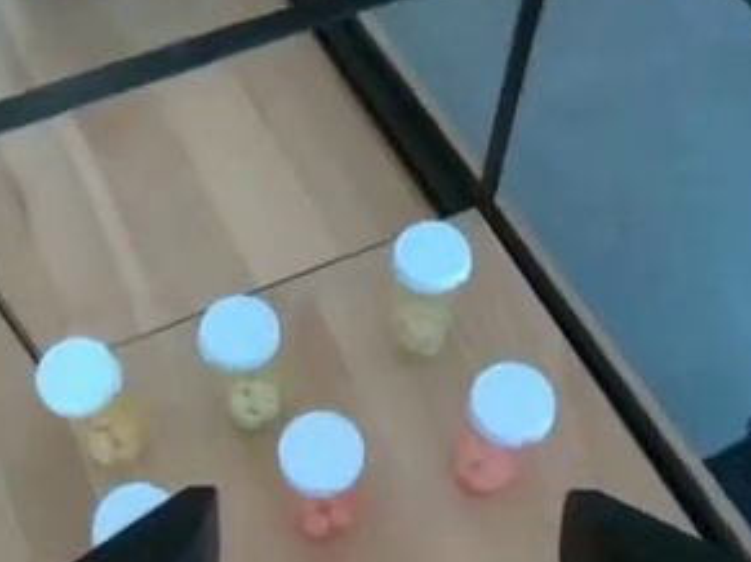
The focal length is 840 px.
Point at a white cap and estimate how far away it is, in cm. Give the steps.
Position in the image: (512, 395)
Edges: (470, 404), (556, 404)
Span in pixels = 556 - 470 = 86 px
Actual span ≈ 2.6 cm
Distance from the camera = focal length · actual span / span in pixels = 840 · 2.6 / 86 = 25.4 cm
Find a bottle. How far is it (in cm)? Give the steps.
Position in the image: (238, 336)
Edges: (207, 363), (272, 363)
Span in pixels = 272 - 207 = 65 px
Actual span ≈ 2.1 cm
Distance from the camera = focal length · actual span / span in pixels = 840 · 2.1 / 65 = 27.1 cm
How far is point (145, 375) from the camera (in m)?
0.341
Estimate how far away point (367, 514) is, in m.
0.308
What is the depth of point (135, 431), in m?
0.318
